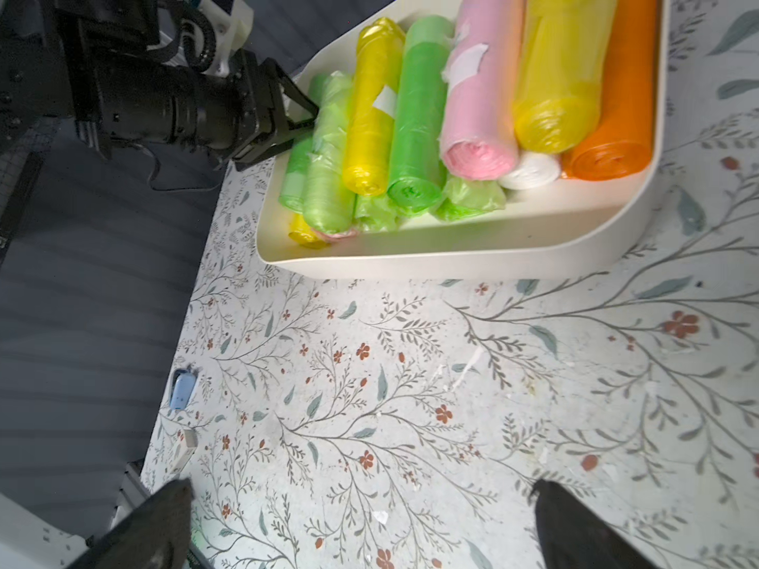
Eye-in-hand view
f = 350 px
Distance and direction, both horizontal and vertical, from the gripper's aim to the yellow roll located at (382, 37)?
right by 0.013m and up by 0.150m

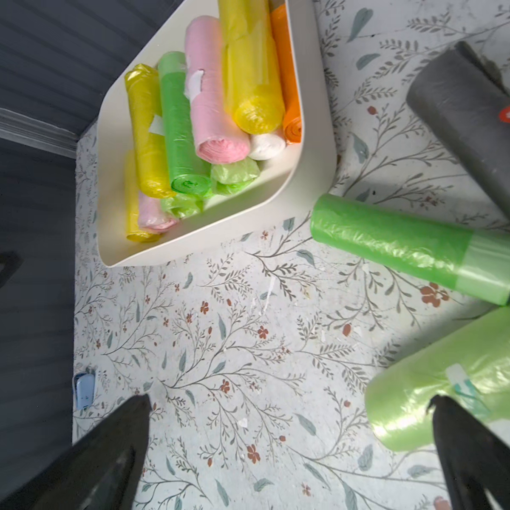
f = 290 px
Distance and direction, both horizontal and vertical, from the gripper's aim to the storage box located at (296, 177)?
right by 0.000m and up by 0.036m

